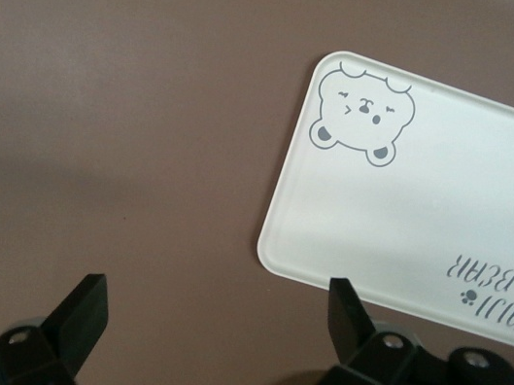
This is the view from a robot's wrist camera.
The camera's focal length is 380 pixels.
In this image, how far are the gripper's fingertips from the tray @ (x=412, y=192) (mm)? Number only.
349

